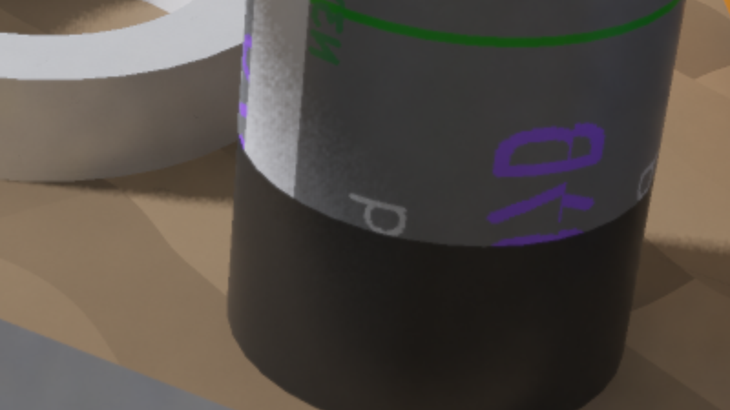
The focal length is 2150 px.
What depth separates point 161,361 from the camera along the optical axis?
39.2 cm

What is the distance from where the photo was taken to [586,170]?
36.0 centimetres

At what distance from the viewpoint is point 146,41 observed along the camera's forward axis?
0.449m

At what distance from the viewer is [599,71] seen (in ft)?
1.148
